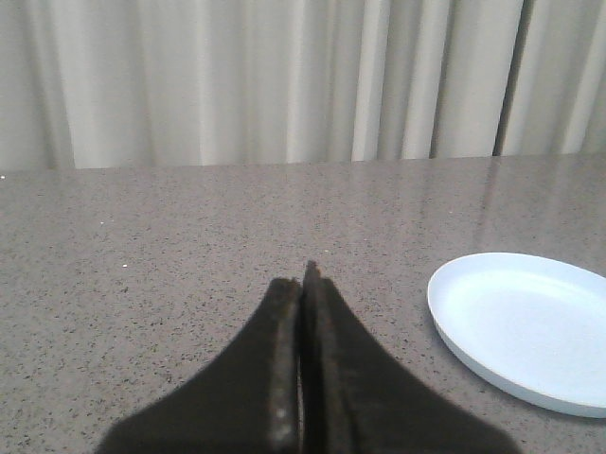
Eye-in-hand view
Hey, which is nearer the camera, point column 393, row 140 or point column 143, row 333?
Options: point column 393, row 140 | point column 143, row 333
Answer: point column 143, row 333
Hey, which is nearer the camera, point column 462, row 204 or point column 569, row 291?
Options: point column 462, row 204 | point column 569, row 291
Answer: point column 569, row 291
Hey, which is nearer the camera, point column 551, row 440 or point column 404, row 140?
Options: point column 551, row 440 | point column 404, row 140
Answer: point column 551, row 440
